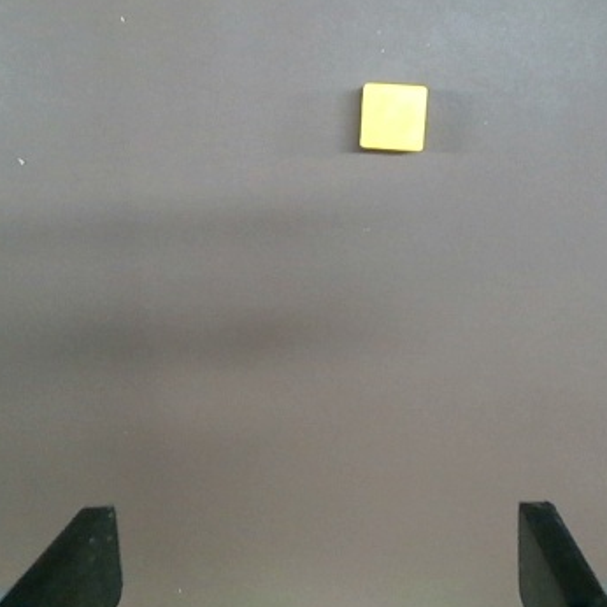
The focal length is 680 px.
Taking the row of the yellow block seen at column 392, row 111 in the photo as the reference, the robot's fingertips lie below it.
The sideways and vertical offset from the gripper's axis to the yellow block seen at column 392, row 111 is 4 centimetres right and 14 centimetres up.
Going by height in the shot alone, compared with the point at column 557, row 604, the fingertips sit higher.
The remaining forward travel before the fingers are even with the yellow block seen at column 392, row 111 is 38 centimetres.
